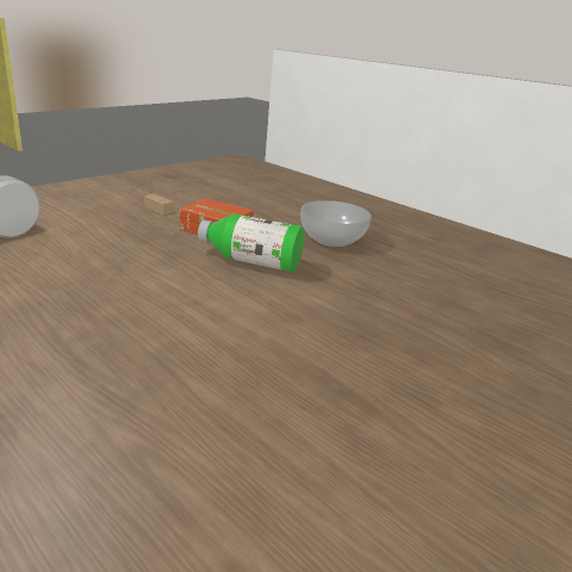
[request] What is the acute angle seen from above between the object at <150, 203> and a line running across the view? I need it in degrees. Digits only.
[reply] 41
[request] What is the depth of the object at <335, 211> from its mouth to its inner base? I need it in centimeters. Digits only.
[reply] 4.5
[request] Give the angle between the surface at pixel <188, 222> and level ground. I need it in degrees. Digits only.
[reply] 90
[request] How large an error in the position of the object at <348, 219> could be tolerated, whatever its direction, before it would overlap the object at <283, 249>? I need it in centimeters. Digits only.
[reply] 5.4
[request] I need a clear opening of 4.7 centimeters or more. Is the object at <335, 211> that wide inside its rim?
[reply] yes
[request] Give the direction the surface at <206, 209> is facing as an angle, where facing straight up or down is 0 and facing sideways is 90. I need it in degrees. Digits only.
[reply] 1
